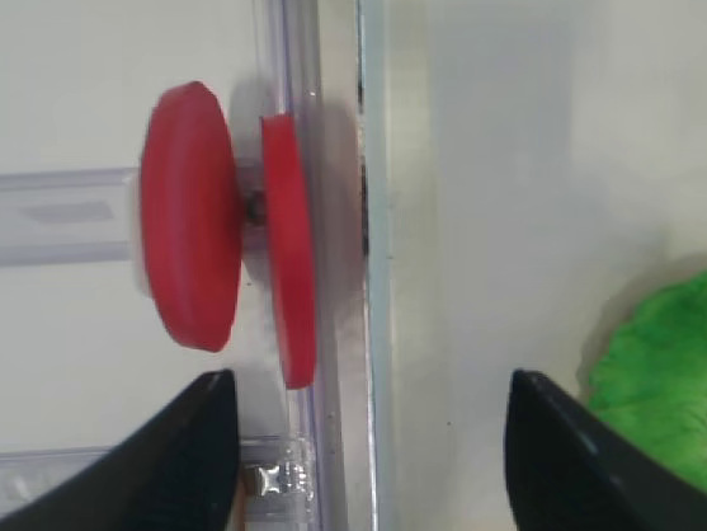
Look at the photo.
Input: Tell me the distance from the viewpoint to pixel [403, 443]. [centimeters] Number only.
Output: 25.9
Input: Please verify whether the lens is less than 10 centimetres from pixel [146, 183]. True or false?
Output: False.
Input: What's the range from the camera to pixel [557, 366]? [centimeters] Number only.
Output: 24.8
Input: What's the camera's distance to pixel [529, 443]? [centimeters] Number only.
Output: 10.3
